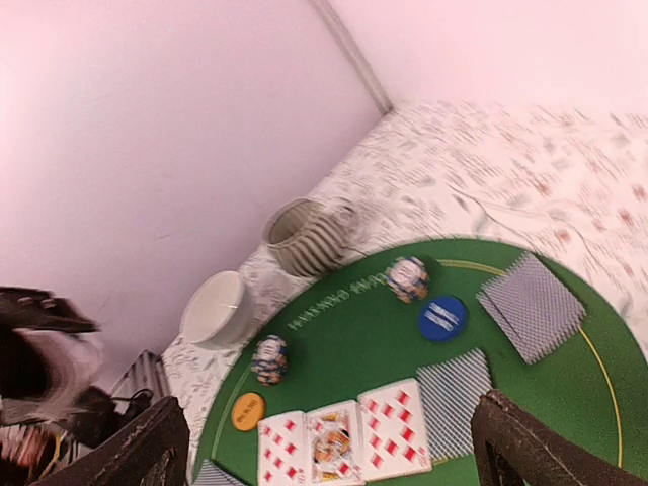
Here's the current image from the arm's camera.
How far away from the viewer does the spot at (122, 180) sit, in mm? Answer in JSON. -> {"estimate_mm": 513}
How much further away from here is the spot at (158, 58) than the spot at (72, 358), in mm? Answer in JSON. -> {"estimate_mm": 346}
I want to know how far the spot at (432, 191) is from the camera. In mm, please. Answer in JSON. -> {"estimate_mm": 443}
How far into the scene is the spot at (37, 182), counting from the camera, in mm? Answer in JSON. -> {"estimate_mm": 433}
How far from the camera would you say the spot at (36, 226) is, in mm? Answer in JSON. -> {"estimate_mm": 450}
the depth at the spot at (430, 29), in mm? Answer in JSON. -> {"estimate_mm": 472}
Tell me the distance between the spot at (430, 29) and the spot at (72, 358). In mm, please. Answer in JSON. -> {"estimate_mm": 603}
